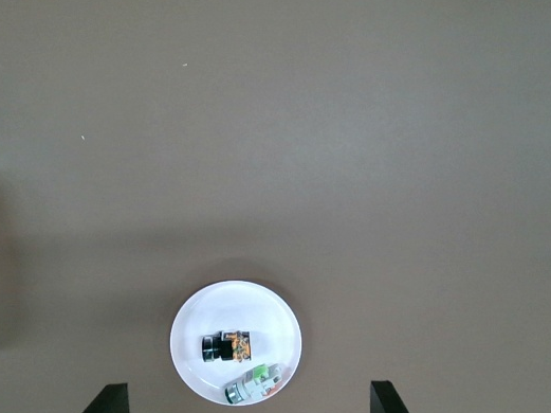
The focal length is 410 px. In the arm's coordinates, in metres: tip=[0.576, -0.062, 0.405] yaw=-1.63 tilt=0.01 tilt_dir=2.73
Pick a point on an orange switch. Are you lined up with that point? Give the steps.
Orange switch: at (226, 348)
Spot straight below the gripper: (267, 246)
Error right in the image ≈ -0.056 m
Error up in the image ≈ -0.138 m
Image right, in the arm's axes = (cos(yaw), sin(yaw)) = (cos(-1.63), sin(-1.63)) = (-0.059, -0.998)
Image up, in the arm's axes = (-sin(yaw), cos(yaw)) = (0.998, -0.059)
Move = error right · image right + error up · image up = -0.056 · (-0.059, -0.998) + (-0.138) · (0.998, -0.059) = (-0.134, 0.064) m
Goal = tip + move = (0.576, -0.062) + (-0.134, 0.064) = (0.442, 0.002) m
Length of the move = √((-0.134)² + 0.064²) = 0.148 m
Lined up (within 0.02 m)? 0.148 ≥ 0.02, so no
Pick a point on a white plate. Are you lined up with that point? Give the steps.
White plate: at (199, 321)
Spot straight below the gripper: (267, 246)
Error right in the image ≈ -0.098 m
Error up in the image ≈ -0.106 m
Image right, in the arm's axes = (cos(yaw), sin(yaw)) = (cos(-1.63), sin(-1.63)) = (-0.059, -0.998)
Image up, in the arm's axes = (-sin(yaw), cos(yaw)) = (0.998, -0.059)
Move = error right · image right + error up · image up = -0.098 · (-0.059, -0.998) + (-0.106) · (0.998, -0.059) = (-0.100, 0.104) m
Goal = tip + move = (0.576, -0.062) + (-0.100, 0.104) = (0.476, 0.042) m
Length of the move = √((-0.100)² + 0.104²) = 0.144 m
Lined up (within 0.02 m)? 0.144 ≥ 0.02, so no
